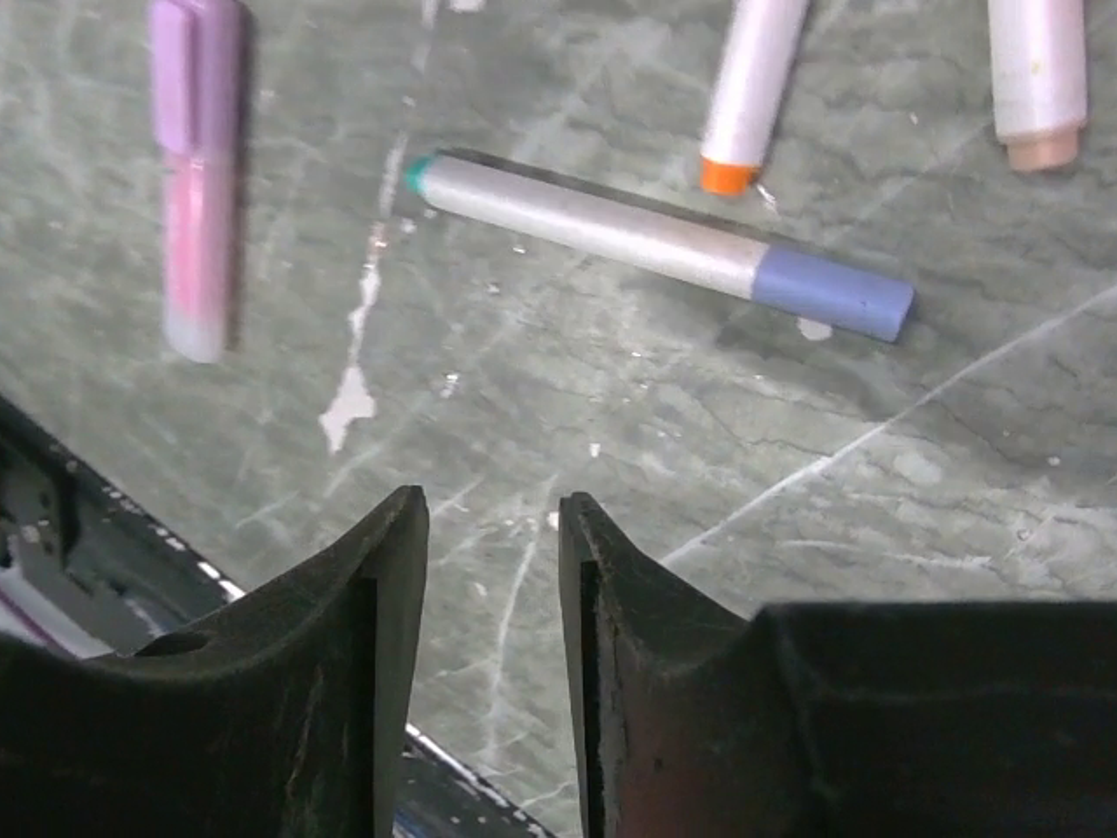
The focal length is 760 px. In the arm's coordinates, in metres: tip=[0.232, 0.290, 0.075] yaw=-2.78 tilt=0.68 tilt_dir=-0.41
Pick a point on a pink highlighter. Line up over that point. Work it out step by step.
Pink highlighter: pixel (201, 100)
Where the gripper would land: (624, 400)
Offset right in the image ≈ -0.126 m
Offset up in the image ≈ 0.073 m
Image right, in the arm's axes = (cos(yaw), sin(yaw)) = (cos(-2.78), sin(-2.78)) = (-0.935, -0.354)
Image up, in the arm's axes = (-sin(yaw), cos(yaw)) = (0.354, -0.935)
Move = offset right × image right + offset up × image up = -0.126 × (-0.935, -0.354) + 0.073 × (0.354, -0.935) = (0.144, -0.024) m
Target = tip + move = (0.232, 0.290) + (0.144, -0.024) = (0.376, 0.266) m
Distance to move = √(0.144² + (-0.024)²) = 0.146 m
Lined up already (within 0.02 m)? 0.146 ≥ 0.02, so no
